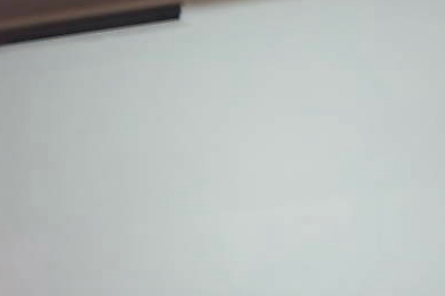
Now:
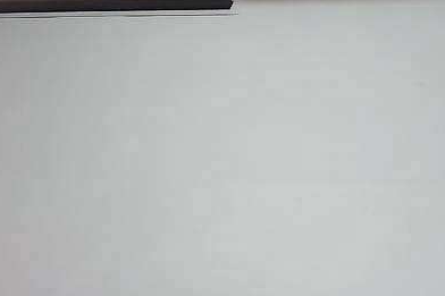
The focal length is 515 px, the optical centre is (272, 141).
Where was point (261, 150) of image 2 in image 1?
[227, 178]
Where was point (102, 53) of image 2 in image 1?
[55, 87]
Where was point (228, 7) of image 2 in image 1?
[177, 16]
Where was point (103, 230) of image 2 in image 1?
[80, 291]
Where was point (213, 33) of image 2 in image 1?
[166, 49]
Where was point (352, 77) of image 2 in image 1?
[309, 82]
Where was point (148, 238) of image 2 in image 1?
[125, 294]
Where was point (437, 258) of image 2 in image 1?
[409, 274]
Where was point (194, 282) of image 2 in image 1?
out of view
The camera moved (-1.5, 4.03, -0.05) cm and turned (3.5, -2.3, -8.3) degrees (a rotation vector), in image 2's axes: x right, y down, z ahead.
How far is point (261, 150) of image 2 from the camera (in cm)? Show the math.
Match in image 1: (227, 178)
Lens distortion: small
With the camera's turn undone = (227, 178) rotated by (-3.5, 2.3, 8.3) degrees = (240, 204)
Parallax in y = 204 - 150 = 54 px
Pixels from centre = 204 - 141 = 63 px
Depth = (focal length · move down - pixels from centre · move ahead) / parallax = (515 · 4.03 - 63 · (-0.05)) / 54 = (2075.45 - (-3.15)) / 54 = 2078.6 / 54 = 38.5 cm
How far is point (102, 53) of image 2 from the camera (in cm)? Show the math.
Match in image 1: (55, 87)
Lens distortion: small
With the camera's turn undone = (55, 87) rotated by (-3.5, 2.3, 8.3) degrees = (88, 91)
Parallax in y = 91 - 53 = 38 px
Pixels from centre = 91 - 141 = -50 px
Depth = (focal length · move down - pixels from centre · move ahead) / parallax = (515 · 4.03 - (-50) · (-0.05)) / 38 = (2075.45 - 2.5) / 38 = 2072.95 / 38 = 54.6 cm
